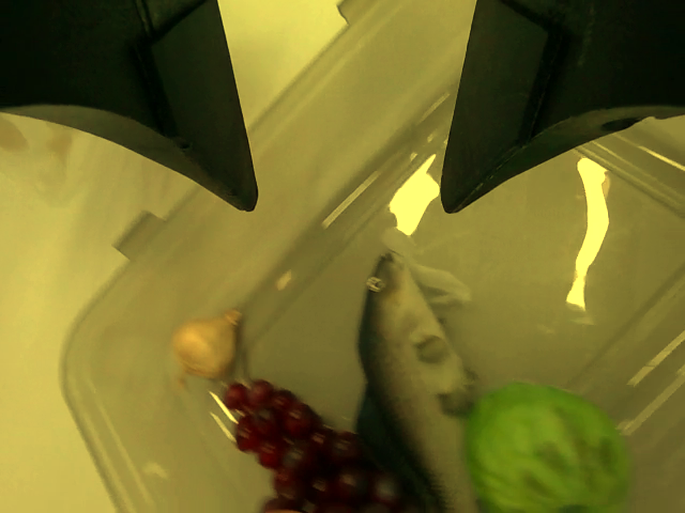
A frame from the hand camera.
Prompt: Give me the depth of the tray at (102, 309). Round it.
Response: 28cm.

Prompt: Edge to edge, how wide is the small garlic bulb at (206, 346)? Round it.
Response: 4cm.

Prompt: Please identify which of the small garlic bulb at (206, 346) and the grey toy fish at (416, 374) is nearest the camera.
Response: The grey toy fish.

